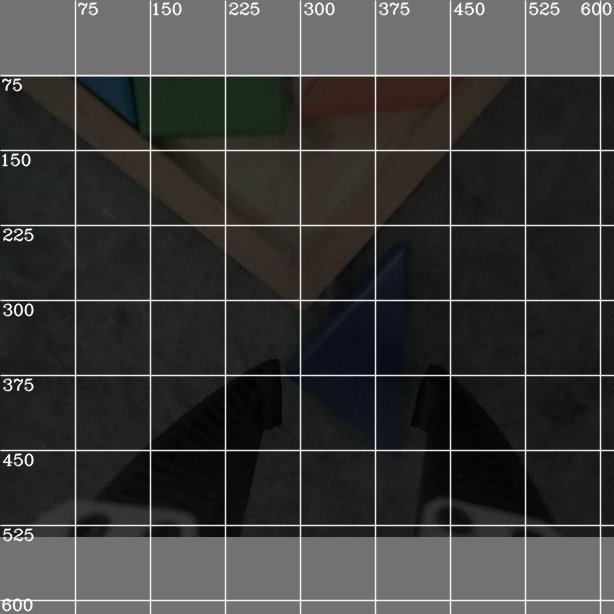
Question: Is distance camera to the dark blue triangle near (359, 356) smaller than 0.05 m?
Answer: No

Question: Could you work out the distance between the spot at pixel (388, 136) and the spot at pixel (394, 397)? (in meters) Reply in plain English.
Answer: The spot at pixel (388, 136) and the spot at pixel (394, 397) are 0.07 m apart.

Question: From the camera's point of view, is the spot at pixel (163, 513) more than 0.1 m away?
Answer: No

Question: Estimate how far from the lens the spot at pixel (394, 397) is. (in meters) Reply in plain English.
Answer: From the lens, the spot at pixel (394, 397) is about 0.12 m away.

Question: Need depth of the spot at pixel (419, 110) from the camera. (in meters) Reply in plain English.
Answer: The image puts the spot at pixel (419, 110) at a depth of 0.11 m.

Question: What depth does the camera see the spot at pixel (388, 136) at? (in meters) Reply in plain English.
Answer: The spot at pixel (388, 136) has a depth from the camera of 0.12 m.

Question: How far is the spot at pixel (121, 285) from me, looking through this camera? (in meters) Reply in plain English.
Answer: Relative to the camera, the spot at pixel (121, 285) sits at a depth of 0.13 m.

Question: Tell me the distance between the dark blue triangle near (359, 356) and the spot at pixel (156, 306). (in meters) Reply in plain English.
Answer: The actual distance between the dark blue triangle near (359, 356) and the spot at pixel (156, 306) is close to 0.06 m.

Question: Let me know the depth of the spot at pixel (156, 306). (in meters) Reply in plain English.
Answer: Measured from the camera, the spot at pixel (156, 306) is 0.13 m away.

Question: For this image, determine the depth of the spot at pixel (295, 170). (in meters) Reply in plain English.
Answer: The distance between the camera and the spot at pixel (295, 170) comes out to 0.12 m.

